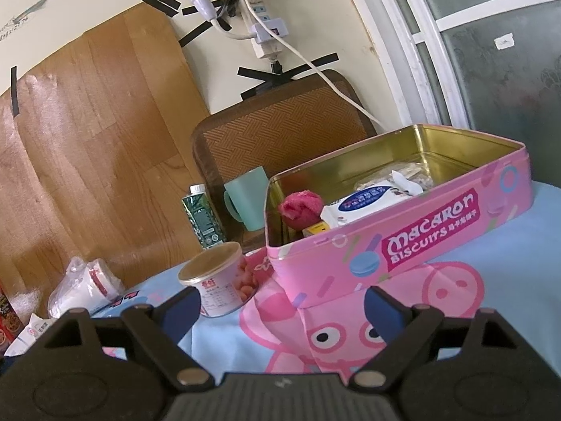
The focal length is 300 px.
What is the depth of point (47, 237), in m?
0.538
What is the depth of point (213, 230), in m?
0.545
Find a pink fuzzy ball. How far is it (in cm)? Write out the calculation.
Location: (300, 209)
Endpoints: (282, 219), (321, 199)
Size in the image = √((321 − 282)² + (219 − 199)²) = 44 px
Actual size ≈ 6.5 cm
Distance = focal length × actual size / size in the image = 300 × 6.5 / 44 = 44.3 cm
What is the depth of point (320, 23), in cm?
56.5
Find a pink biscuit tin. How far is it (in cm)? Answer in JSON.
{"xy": [479, 172], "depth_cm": 23.3}
